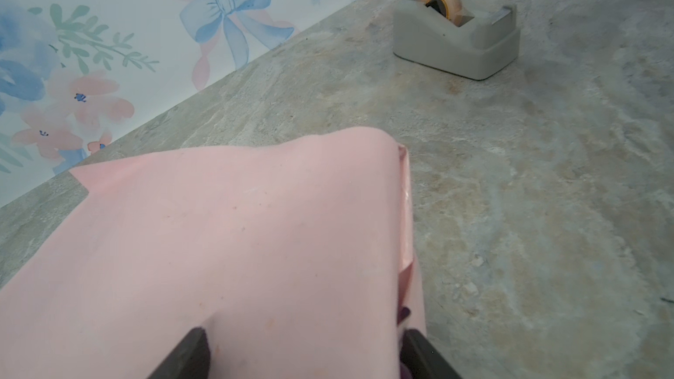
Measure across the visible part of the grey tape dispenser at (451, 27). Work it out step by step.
Real size ≈ 12.2 cm
Opposite edges: (394, 10), (518, 49)
Size in the image = √((518 - 394)² + (49 - 10)²) = 130 px
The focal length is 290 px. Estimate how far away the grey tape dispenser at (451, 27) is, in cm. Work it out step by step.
Depth = focal length × real size / size in the image = 290 × 12.2 / 130 = 27.2 cm
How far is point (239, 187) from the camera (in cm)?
14.4
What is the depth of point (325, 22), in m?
0.47
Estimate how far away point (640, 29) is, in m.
0.25
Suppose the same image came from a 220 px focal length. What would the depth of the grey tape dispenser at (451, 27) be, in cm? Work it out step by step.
Depth = focal length × real size / size in the image = 220 × 12.2 / 130 = 20.6 cm
